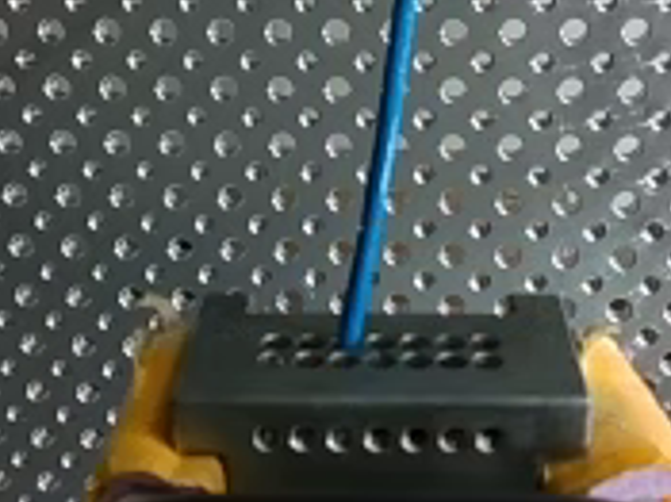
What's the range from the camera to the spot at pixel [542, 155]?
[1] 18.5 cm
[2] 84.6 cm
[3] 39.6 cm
[3]
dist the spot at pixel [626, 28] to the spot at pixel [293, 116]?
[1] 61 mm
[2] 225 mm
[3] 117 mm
[3]
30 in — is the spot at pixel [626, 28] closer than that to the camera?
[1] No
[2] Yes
[2]
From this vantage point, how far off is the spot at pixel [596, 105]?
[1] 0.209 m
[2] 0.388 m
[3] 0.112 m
[2]
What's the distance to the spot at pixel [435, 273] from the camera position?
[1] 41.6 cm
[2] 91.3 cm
[1]
